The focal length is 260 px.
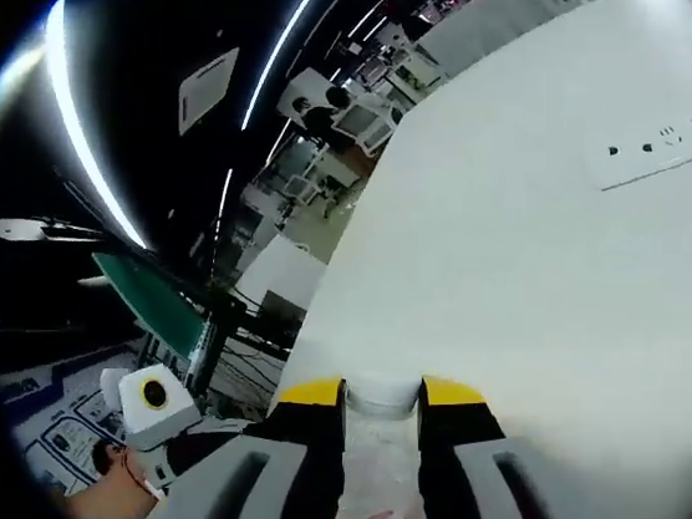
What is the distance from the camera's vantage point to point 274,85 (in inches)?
173.45

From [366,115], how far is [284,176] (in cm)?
294.0

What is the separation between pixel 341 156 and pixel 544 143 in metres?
3.840

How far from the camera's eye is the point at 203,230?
469.2 cm

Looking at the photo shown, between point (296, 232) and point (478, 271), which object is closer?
point (478, 271)

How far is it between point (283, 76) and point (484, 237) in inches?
226.55

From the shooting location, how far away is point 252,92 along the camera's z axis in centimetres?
395.2

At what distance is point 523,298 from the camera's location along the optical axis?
0.480ft

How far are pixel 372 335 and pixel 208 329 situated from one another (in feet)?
1.206

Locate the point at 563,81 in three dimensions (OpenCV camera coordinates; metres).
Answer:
(0.268, -0.234, 0.188)

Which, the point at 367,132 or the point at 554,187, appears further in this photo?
the point at 367,132

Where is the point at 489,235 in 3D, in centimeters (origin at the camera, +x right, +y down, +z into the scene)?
(12.4, -2.1, 20.3)

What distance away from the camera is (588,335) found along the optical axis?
9.3cm

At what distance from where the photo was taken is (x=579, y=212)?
0.427 feet

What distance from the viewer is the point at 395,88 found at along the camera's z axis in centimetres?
293.7

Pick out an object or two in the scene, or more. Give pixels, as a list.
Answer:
- white cap (381, 398)
- white power strip (683, 140)

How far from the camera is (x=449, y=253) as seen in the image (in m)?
0.238
